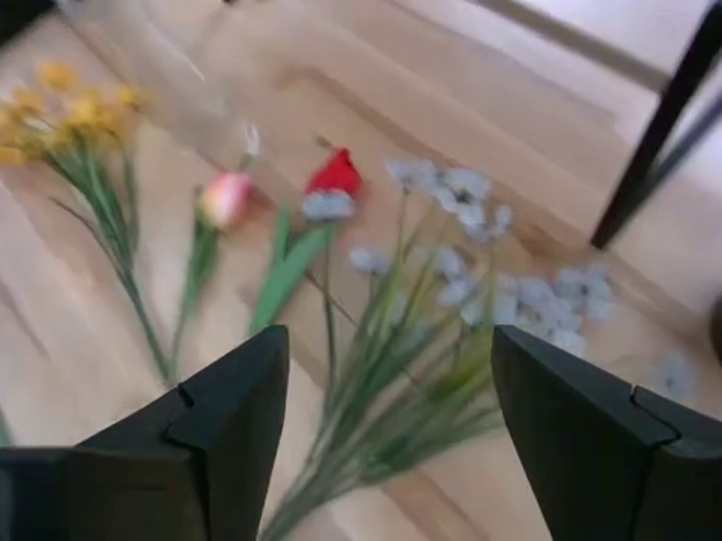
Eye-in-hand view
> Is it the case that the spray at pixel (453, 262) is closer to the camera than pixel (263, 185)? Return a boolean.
True
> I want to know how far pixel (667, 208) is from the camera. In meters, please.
0.323 meters.
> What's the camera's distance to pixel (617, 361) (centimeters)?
29.0 centimeters.
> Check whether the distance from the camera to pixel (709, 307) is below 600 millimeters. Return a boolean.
True
